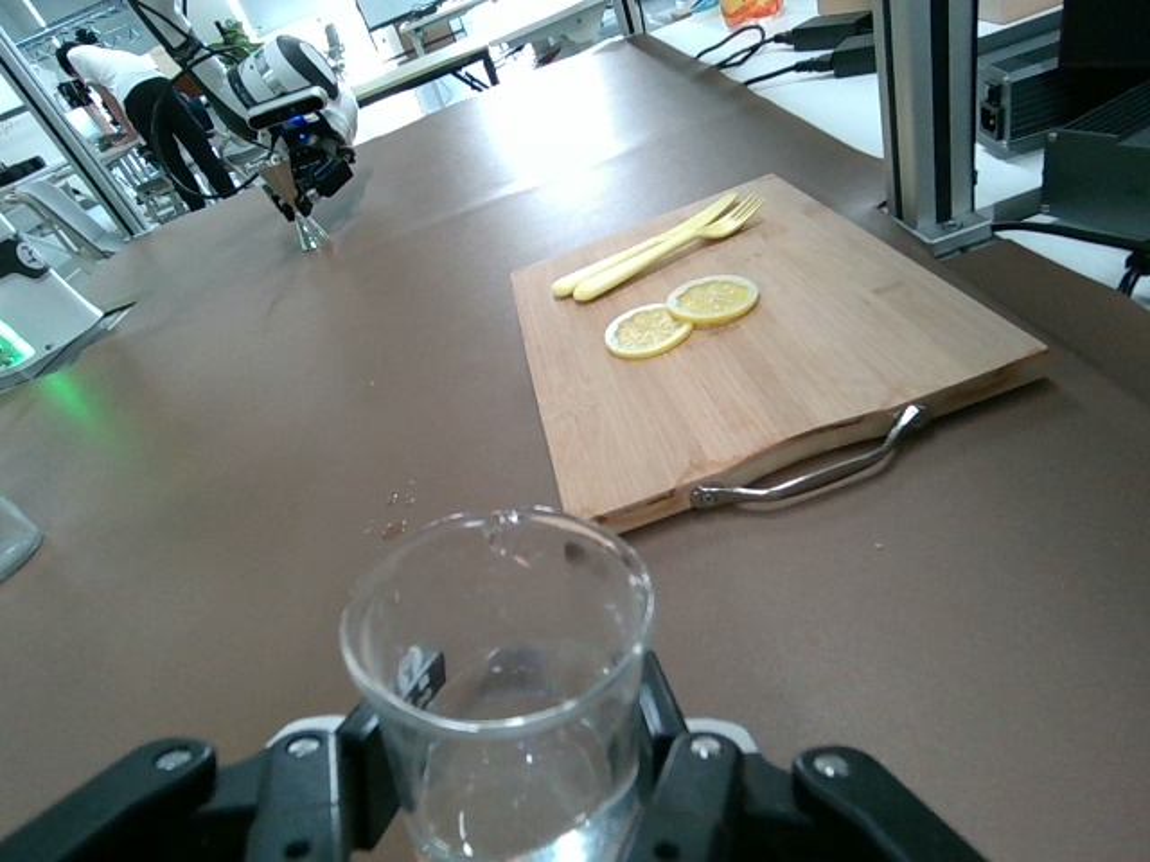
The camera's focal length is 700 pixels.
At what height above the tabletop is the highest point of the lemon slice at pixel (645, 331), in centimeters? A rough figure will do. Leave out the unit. 2
